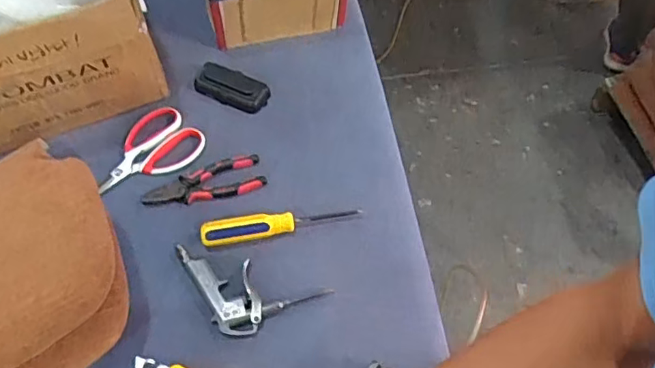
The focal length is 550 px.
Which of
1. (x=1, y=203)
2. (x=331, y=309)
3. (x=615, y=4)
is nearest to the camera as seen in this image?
(x=1, y=203)

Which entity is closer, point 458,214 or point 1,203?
point 1,203

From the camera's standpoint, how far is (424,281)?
690mm

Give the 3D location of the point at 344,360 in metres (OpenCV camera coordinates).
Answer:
(0.020, 0.203, 0.626)

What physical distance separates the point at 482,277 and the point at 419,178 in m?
0.341

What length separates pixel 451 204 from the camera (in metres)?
1.579

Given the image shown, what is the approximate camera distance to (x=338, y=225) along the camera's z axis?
27.71 inches

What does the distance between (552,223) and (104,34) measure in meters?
1.268

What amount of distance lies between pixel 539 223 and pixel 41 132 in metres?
1.260

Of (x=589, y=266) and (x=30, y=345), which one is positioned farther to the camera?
(x=589, y=266)

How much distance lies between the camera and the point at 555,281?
1.452 meters

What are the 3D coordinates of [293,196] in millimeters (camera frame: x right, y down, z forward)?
(-44, 16, 711)

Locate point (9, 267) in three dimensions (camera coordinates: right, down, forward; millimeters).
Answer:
(-307, 81, 525)

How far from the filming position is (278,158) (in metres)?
0.743

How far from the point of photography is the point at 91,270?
0.523m

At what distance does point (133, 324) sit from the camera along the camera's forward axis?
23.98 inches

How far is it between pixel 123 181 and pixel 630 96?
1327 mm

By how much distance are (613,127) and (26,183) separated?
1.578 meters

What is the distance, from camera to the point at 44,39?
2.012 feet

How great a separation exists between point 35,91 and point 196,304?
0.332 metres

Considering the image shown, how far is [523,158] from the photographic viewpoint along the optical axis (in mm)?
1637

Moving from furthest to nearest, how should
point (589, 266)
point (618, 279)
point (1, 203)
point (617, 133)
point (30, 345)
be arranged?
point (617, 133) > point (589, 266) > point (1, 203) > point (30, 345) > point (618, 279)
